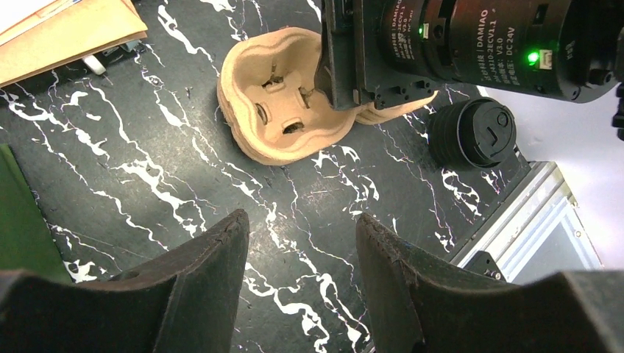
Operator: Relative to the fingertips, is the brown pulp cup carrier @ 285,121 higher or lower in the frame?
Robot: higher
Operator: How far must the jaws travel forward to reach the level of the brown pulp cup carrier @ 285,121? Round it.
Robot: about 16 centimeters
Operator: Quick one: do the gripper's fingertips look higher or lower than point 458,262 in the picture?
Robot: higher
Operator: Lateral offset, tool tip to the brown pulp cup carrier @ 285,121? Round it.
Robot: left: 2 centimeters
